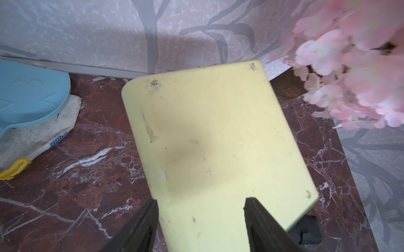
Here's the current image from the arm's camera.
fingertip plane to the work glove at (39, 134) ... 7 in
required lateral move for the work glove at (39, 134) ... Left
